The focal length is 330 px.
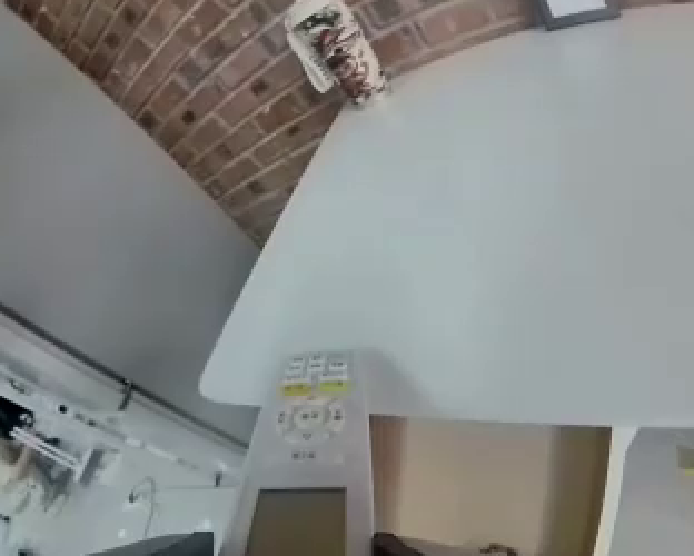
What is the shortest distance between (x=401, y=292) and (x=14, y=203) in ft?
1.993

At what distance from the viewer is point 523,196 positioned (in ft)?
0.744

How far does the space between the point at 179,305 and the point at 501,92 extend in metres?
0.627

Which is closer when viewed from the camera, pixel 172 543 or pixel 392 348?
pixel 172 543

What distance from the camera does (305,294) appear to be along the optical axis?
0.895 ft

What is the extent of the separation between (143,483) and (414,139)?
1750 millimetres

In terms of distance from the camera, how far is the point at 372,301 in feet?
0.748

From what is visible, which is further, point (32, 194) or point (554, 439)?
point (32, 194)

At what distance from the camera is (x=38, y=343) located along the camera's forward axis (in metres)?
0.386

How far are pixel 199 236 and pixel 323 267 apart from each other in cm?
53.6

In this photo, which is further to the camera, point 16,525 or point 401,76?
point 16,525

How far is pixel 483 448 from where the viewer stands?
0.330m

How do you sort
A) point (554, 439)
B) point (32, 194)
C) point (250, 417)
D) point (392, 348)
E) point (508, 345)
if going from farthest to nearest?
1. point (250, 417)
2. point (32, 194)
3. point (554, 439)
4. point (392, 348)
5. point (508, 345)

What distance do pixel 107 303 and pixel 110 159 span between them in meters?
0.294

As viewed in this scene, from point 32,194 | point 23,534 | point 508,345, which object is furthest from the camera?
point 23,534

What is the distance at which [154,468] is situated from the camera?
1250mm

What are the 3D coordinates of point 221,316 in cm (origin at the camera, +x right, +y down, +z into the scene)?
(-28.0, 7.9, 71.7)

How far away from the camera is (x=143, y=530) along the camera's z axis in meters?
1.035

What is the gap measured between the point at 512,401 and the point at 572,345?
0.126 feet

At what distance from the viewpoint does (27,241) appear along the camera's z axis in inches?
16.16

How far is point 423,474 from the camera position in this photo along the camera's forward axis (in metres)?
0.350

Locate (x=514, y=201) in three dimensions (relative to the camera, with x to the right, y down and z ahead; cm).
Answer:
(11.3, -5.5, 22.8)

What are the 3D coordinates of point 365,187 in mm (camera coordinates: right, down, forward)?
(19, -90, 346)
